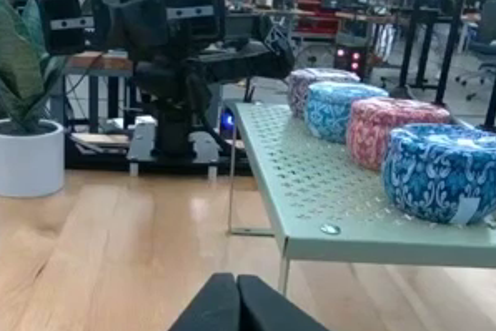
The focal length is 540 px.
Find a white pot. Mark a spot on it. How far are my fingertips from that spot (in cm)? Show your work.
Where the fingertips would meet: at (240, 298), depth ≈ 10.9 cm
White pot: at (22, 157), depth ≈ 60.4 cm
Ahead = object depth - fingertip depth = 60.4 - 10.9 = 49.5 cm
Right of the fingertips ≈ -19.6 cm
Down from the fingertips ≈ -7.3 cm
Straight-line distance = sqrt(ahead^2 + right^2 + down^2) = sqrt(49.5^2 + (-19.6)^2 + (-7.3)^2) = 53.7 cm
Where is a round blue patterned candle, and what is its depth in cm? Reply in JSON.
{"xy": [448, 165], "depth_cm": 25.5}
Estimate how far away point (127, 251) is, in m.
0.521
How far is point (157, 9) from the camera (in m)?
0.537
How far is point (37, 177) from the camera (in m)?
0.620
